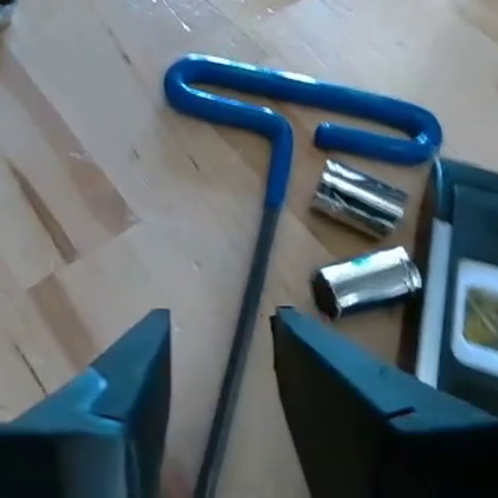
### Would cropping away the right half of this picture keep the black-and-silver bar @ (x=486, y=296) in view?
no

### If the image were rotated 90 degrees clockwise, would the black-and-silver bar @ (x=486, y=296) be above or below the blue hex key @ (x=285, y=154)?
below

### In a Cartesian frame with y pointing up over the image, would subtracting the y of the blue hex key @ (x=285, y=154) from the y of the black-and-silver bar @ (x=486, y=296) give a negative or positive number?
negative

